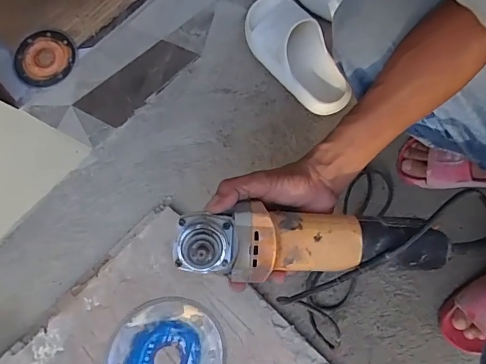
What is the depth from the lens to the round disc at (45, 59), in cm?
53.9
